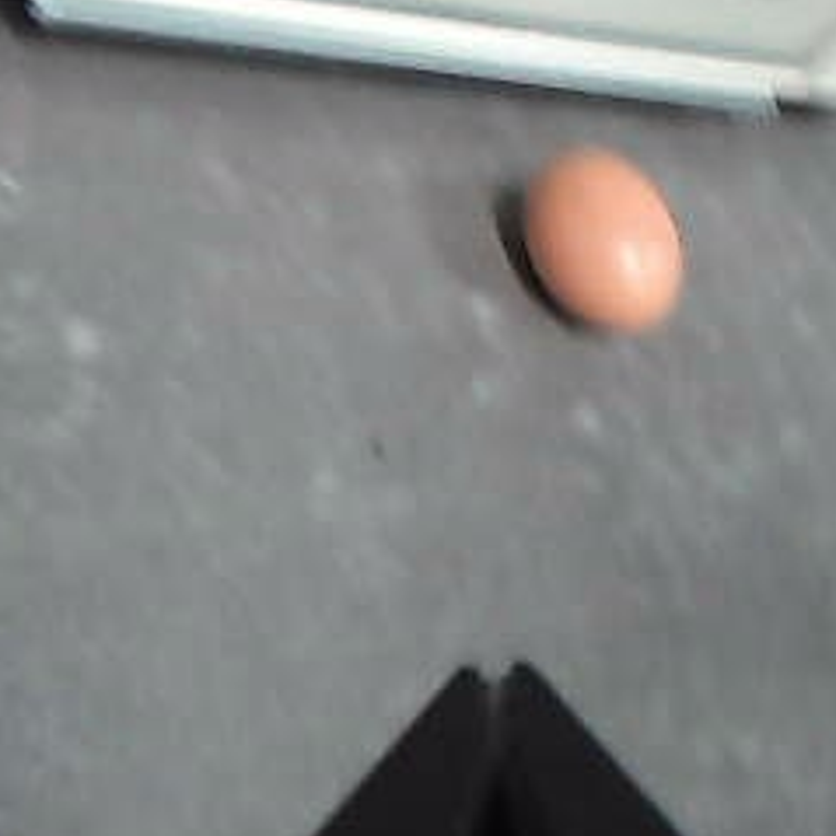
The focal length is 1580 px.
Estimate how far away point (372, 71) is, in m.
0.51
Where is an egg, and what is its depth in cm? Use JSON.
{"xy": [599, 222], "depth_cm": 46.6}
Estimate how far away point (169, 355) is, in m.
0.40
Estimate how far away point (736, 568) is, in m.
0.46
